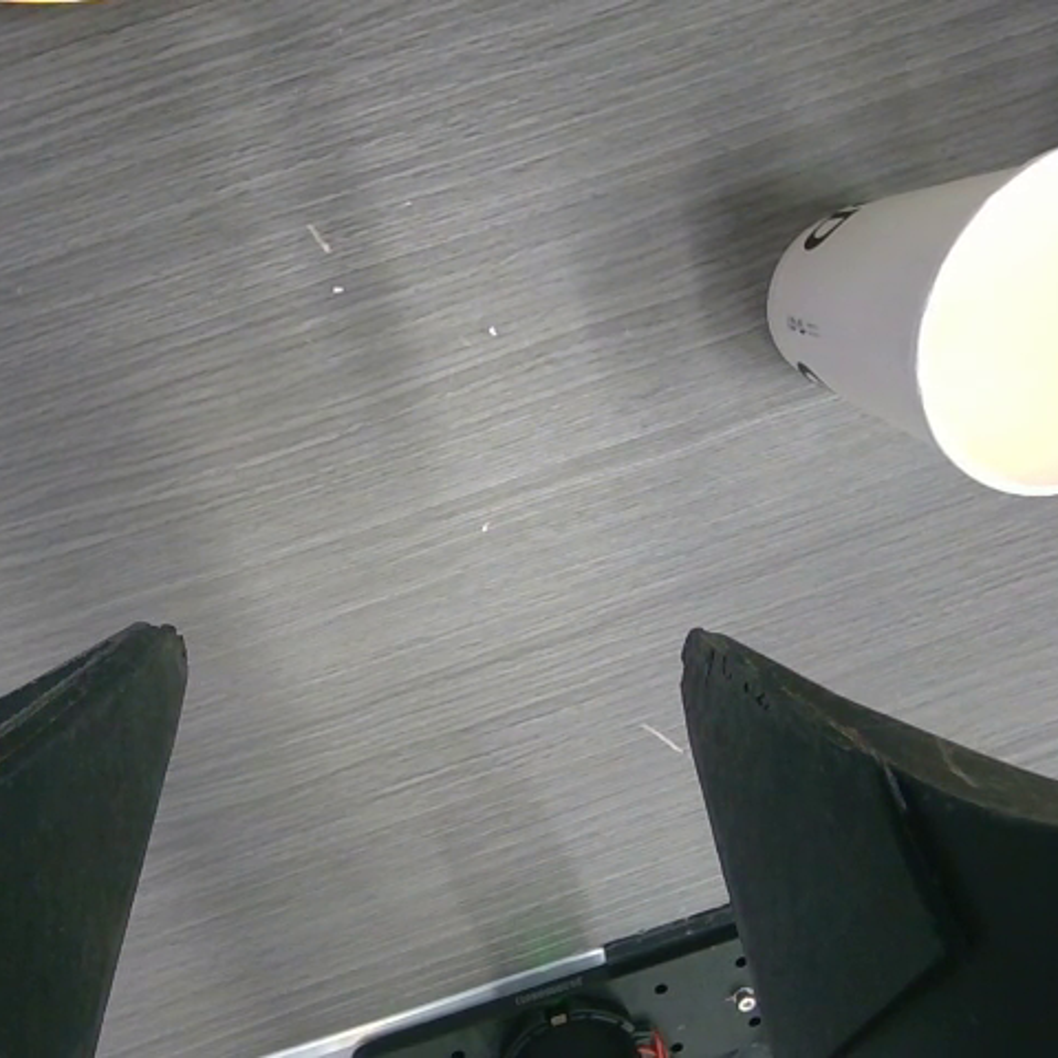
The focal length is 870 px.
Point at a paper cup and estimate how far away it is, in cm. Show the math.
Location: (973, 309)
Edge pixels: (961, 181), (961, 468)
Size in pixels = 468 - 181 = 287 px
Actual size: about 7.3 cm
Depth = focal length * actual size / size in pixels = 870 * 7.3 / 287 = 22.1 cm
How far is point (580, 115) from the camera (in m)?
0.288
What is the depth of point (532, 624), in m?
0.347
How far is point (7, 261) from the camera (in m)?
0.282
